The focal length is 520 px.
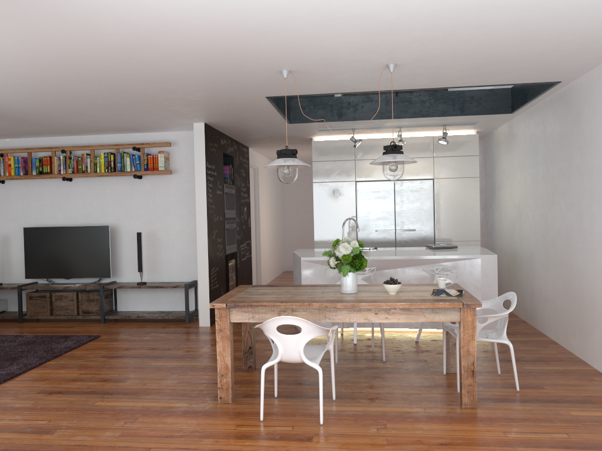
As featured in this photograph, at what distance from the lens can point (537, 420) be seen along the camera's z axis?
11.0 ft

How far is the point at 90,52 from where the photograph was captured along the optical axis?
3.57 meters

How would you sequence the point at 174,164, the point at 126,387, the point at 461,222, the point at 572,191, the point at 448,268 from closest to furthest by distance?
1. the point at 126,387
2. the point at 572,191
3. the point at 448,268
4. the point at 174,164
5. the point at 461,222

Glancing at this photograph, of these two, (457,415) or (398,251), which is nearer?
(457,415)

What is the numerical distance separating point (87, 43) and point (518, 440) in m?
3.64

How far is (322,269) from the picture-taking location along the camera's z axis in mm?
5876

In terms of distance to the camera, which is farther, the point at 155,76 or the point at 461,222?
the point at 461,222

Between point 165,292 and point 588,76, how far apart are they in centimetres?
546

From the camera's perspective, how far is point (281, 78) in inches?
173

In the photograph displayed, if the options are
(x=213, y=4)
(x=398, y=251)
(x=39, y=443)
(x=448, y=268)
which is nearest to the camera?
(x=213, y=4)

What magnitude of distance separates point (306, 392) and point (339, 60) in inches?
99.4

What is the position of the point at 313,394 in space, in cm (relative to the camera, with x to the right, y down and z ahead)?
(9, 128, 392)

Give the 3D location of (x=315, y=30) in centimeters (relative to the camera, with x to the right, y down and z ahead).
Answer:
(9, -122, 324)

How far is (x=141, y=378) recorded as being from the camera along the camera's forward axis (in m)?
4.42

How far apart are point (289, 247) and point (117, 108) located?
7.45 meters

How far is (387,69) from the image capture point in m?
4.16

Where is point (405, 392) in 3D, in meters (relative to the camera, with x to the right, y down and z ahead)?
(0.79, 1.26, 3.92)

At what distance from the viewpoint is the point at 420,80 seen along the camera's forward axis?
4567mm

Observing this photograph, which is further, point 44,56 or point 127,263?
point 127,263

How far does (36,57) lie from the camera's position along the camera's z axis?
3661 millimetres

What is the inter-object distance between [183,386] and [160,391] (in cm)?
19

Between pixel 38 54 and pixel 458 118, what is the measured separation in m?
4.76

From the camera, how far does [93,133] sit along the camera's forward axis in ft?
22.7
